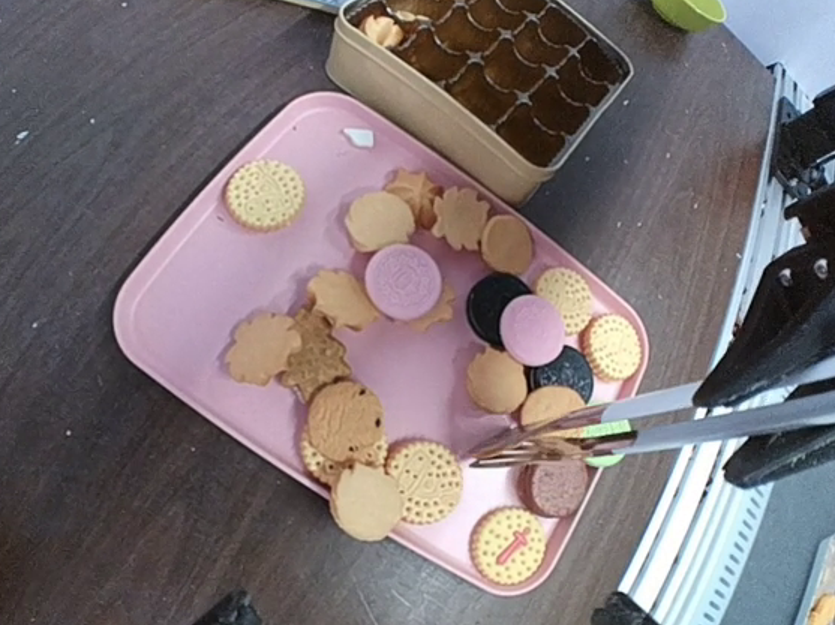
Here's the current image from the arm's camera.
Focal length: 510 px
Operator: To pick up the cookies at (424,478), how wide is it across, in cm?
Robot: 3.8 cm.
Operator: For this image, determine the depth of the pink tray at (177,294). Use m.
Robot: 0.264 m.
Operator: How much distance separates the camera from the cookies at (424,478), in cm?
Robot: 27.9 cm.
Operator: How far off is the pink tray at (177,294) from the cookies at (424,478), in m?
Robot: 0.176 m.
